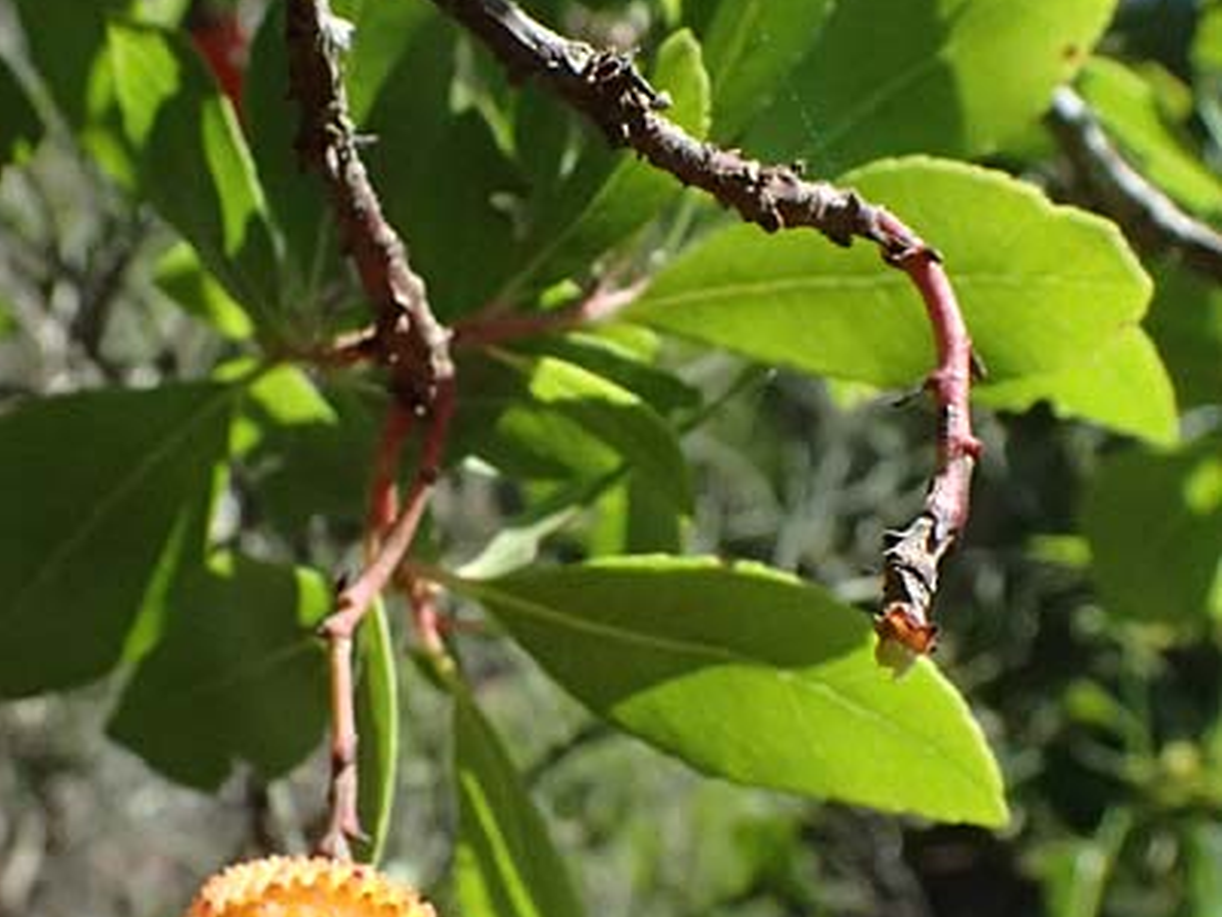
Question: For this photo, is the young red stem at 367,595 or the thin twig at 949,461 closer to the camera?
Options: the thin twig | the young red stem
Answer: the thin twig

